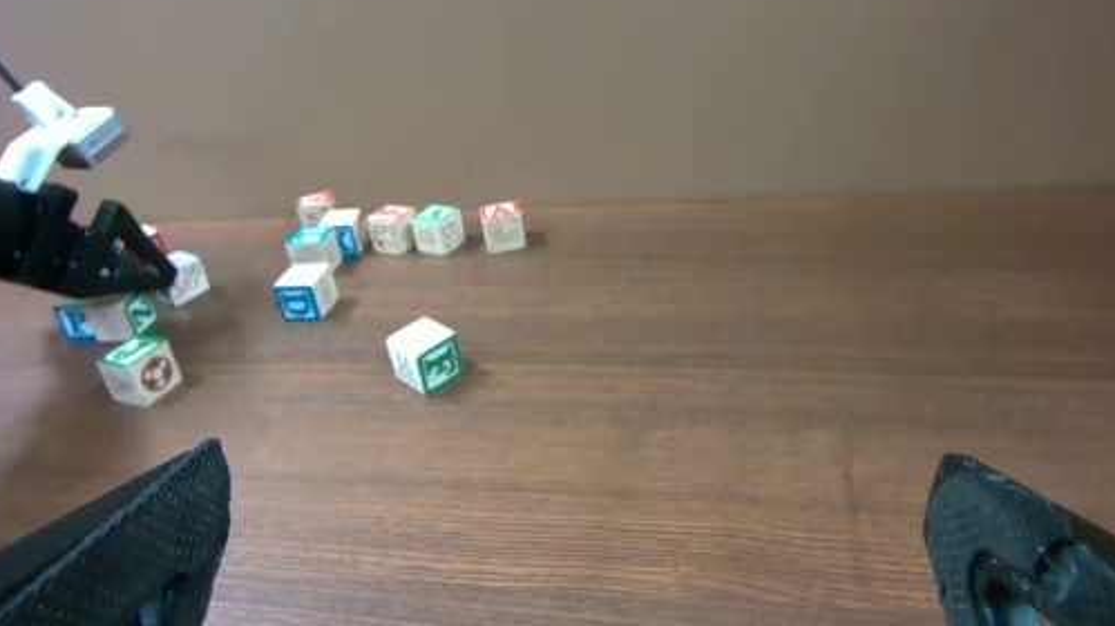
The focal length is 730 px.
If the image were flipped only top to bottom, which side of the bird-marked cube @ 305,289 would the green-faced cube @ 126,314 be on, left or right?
left

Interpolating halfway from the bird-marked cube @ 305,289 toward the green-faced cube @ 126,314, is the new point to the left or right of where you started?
left

